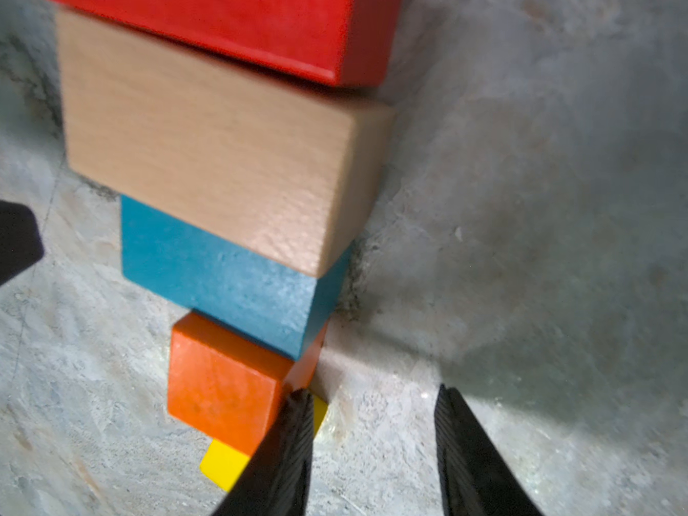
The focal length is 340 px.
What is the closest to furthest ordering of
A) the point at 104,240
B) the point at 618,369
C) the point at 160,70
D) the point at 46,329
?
the point at 160,70, the point at 618,369, the point at 104,240, the point at 46,329

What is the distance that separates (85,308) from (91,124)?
90 millimetres

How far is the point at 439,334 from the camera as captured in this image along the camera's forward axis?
0.10m

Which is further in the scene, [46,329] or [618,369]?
[46,329]

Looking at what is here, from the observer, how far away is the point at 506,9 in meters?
0.07

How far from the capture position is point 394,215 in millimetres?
88

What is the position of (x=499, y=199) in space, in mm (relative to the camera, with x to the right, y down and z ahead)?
(37, -13, 78)

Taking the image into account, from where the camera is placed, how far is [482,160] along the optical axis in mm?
76

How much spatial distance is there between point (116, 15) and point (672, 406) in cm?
14.4

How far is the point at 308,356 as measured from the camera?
95mm

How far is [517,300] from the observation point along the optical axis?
8.5 centimetres

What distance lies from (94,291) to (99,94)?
8.7cm

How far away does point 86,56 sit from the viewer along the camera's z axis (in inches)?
2.62

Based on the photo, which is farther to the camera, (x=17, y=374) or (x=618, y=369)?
(x=17, y=374)

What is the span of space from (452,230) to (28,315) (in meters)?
0.17

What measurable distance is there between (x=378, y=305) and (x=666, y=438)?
8.0 cm

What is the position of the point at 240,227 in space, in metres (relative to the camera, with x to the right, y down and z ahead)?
(-0.020, -0.006, 0.069)

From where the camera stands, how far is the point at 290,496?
0.08 meters

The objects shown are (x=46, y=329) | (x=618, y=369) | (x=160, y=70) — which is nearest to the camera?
(x=160, y=70)

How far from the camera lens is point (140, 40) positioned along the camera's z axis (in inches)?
2.43

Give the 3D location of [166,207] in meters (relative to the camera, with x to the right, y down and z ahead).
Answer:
(-0.036, -0.010, 0.073)

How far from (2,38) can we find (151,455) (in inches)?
5.85

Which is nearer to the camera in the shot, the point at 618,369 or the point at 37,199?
the point at 618,369
